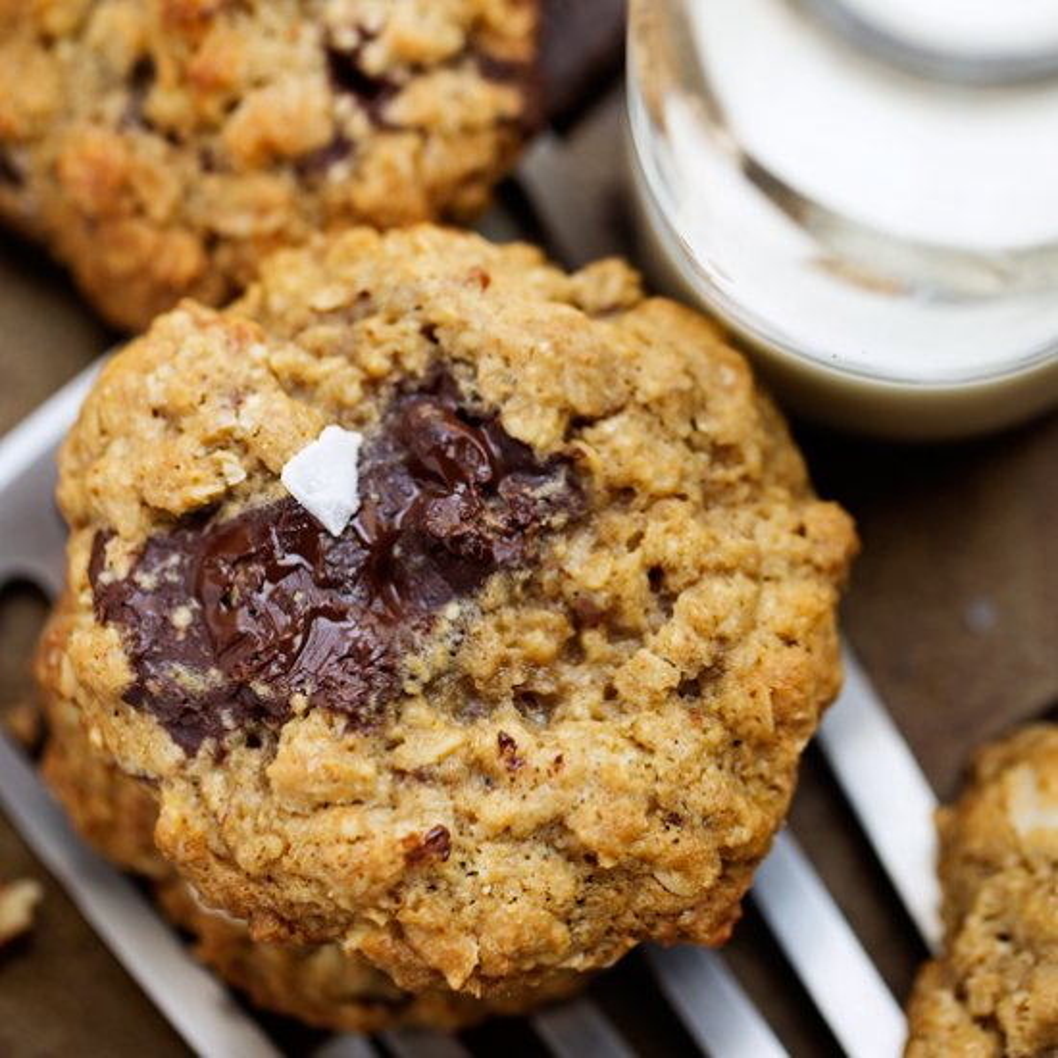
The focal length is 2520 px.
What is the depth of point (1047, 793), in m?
0.258
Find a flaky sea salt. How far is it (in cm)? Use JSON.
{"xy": [327, 478], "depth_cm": 23.1}
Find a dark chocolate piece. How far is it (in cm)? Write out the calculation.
Location: (324, 583)
Edges: (127, 691), (558, 460)
Size in the image = √((558 − 127)² + (691 − 460)²) = 489 px
Real size ≈ 4.5 cm
Distance = focal length × real size / size in the image = 2520 × 4.5 / 489 = 23.2 cm
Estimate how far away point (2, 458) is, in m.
0.280
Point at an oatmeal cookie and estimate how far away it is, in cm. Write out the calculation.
Location: (453, 608)
Edges: (95, 389), (781, 805)
Size in the image = √((781 − 95)² + (805 − 389)²) = 802 px
Real size ≈ 7.5 cm
Distance = focal length × real size / size in the image = 2520 × 7.5 / 802 = 23.6 cm
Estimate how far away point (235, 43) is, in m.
0.257
